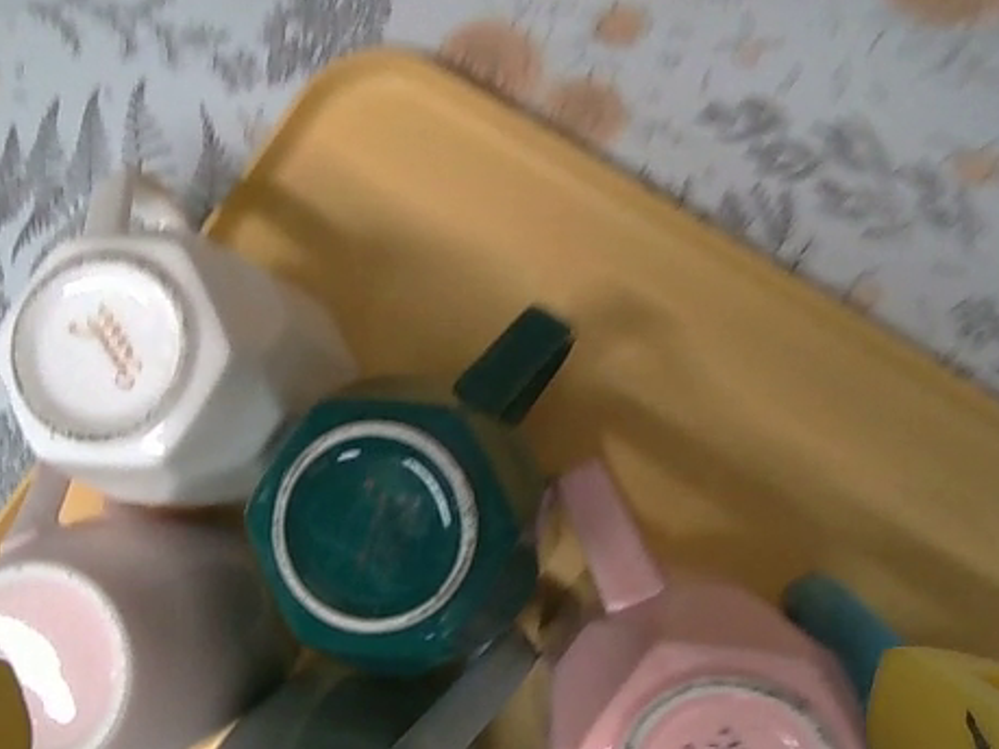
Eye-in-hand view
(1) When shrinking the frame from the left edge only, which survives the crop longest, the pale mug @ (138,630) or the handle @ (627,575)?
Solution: The handle
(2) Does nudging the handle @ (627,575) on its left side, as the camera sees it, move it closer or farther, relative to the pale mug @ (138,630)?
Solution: Farther
